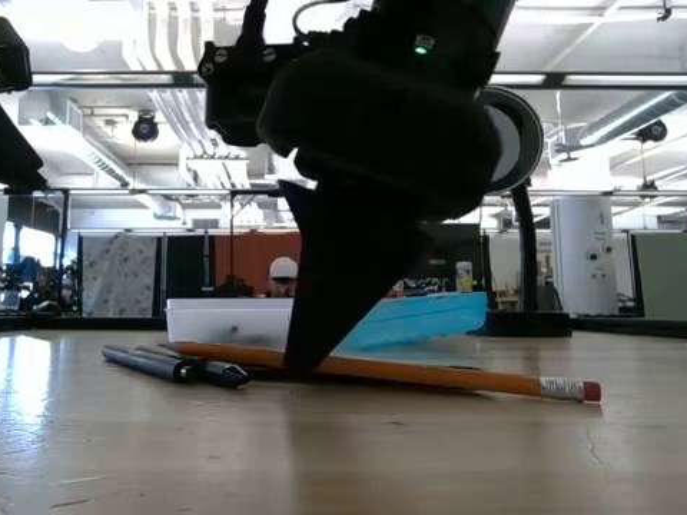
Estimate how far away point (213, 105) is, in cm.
19.2
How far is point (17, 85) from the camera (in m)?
0.390
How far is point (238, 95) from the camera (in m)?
0.189
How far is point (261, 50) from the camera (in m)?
0.171
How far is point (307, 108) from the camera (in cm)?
11.6
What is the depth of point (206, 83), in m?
0.194
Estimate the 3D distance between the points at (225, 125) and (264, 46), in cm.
4.6
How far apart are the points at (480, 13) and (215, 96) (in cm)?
10.7
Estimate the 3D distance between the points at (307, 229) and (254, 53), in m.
0.067
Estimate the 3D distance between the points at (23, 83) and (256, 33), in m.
0.314
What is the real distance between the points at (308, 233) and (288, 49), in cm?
7.0
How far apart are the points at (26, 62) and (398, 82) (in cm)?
37.4
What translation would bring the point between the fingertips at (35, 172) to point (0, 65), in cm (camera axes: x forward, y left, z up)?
3.4, 4.6, 9.1
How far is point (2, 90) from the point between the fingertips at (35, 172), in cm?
10.8
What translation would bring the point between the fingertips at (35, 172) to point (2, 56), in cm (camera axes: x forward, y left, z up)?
2.9, 4.1, 9.5
